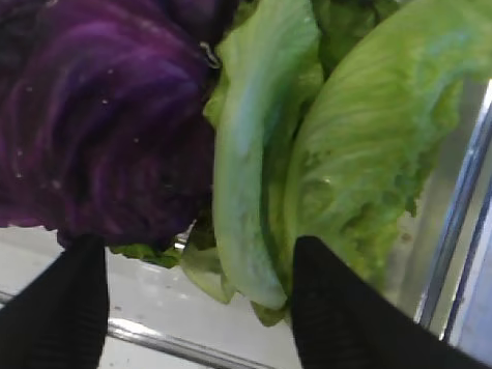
Q: Shift the hand to face the light green crinkled lettuce leaf located at (376, 124): how much over and up or down in centimeters? Round it.
A: right by 5 cm, up by 2 cm
Q: Would the hand remain short of the light green crinkled lettuce leaf located at (376, 124) following a 9 cm forward move along its axis? Write 1 for yes and 0 for no.
A: 0
